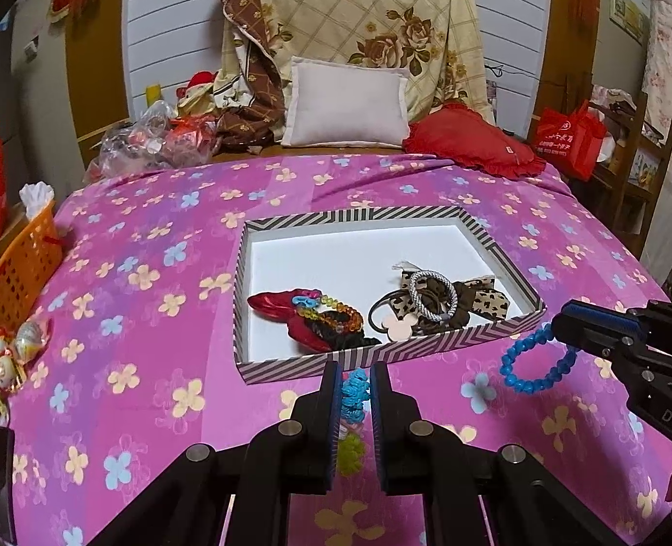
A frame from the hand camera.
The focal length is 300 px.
**Question:** Camera-wise, the point at x=574, y=268 or the point at x=544, y=402, which is closer?
**Answer:** point at x=544, y=402

**Question:** Report the depth value at the point at x=559, y=241. In centimeters, please. Round it. Digits only.
**Answer:** 45

**Question:** Looking at this photo, what's the depth of the box at x=357, y=254 (centimeters)? Round it. Digits only.
**Answer:** 39

**Question:** What's the z-distance of the point at x=139, y=414 from the camera (centimeters)? Round it. Digits only.
**Answer:** 22

**Question:** How much greater is the camera distance to the point at x=534, y=306 than to the point at x=453, y=457 (centimeters)? Round it. Digits only.
**Answer:** 23

**Question:** For this image, determine the depth of the point at x=474, y=341. In centimeters, please. Round it. Digits only.
**Answer:** 27

